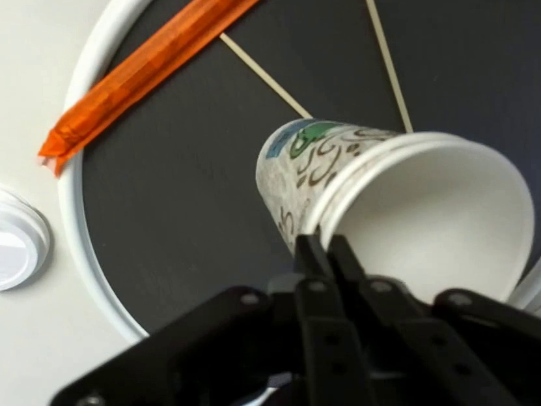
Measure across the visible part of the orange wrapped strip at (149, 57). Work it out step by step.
Physical span ≈ 2.6 cm
Edge pixels: (139, 46), (166, 77)
Span in the image = √((166 − 139)² + (77 − 46)²) = 41 px
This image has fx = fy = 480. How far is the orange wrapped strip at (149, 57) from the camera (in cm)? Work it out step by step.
Depth = focal length × physical span ÷ span in the image = 480 × 2.6 ÷ 41 = 30.4 cm
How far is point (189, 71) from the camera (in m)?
0.332
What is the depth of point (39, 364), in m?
0.457
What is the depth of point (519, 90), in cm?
37.3
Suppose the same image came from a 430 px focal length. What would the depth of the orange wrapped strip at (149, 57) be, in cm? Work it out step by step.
Depth = focal length × physical span ÷ span in the image = 430 × 2.6 ÷ 41 = 27.3 cm
